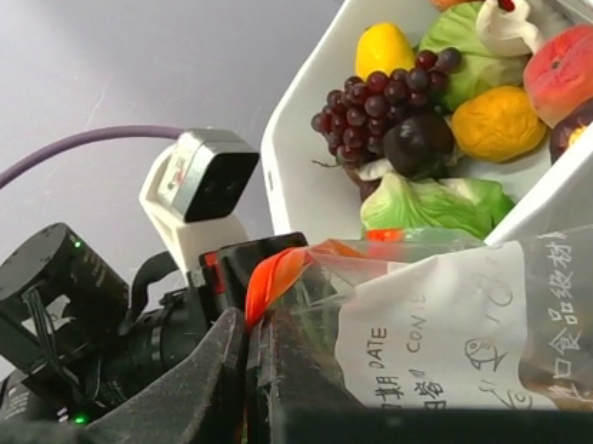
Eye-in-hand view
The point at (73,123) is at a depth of 79 cm.
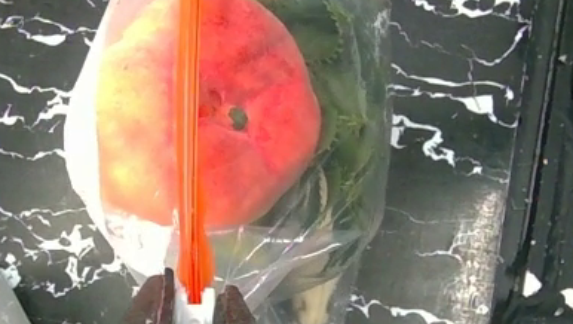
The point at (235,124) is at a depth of 18 cm.
